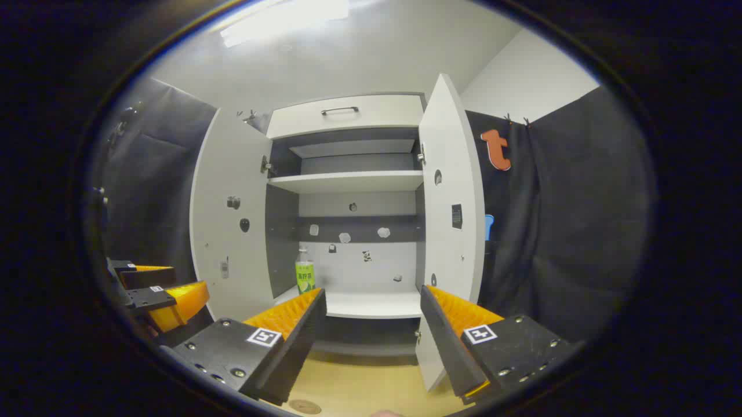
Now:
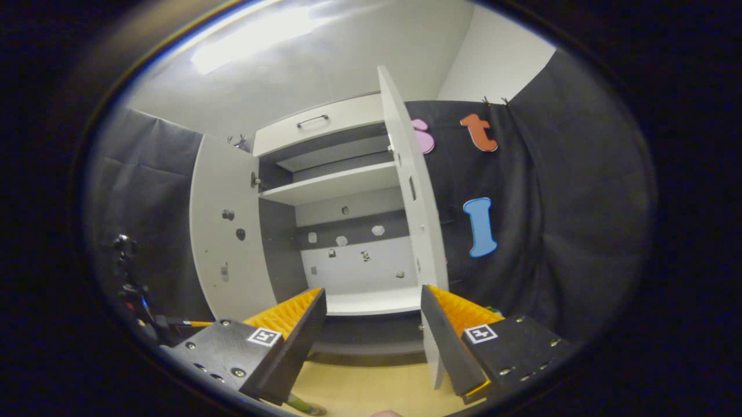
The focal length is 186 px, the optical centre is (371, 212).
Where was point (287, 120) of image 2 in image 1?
[309, 105]
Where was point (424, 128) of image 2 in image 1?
hidden
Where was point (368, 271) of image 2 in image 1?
[367, 271]
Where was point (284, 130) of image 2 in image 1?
[306, 115]
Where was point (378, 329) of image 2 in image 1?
[367, 329]
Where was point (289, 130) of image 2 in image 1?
[312, 116]
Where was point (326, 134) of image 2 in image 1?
[353, 128]
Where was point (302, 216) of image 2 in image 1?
[306, 206]
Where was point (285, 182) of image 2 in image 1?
[296, 170]
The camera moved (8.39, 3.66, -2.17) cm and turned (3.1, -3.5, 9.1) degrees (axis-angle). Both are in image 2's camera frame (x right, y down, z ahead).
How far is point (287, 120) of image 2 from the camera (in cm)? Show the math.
In image 1: (309, 105)
Lens distortion: too large to triangulate
Depth: about 58.0 cm
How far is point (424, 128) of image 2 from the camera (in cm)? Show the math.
In image 1: hidden, so can't triangulate
Depth: about 87.5 cm
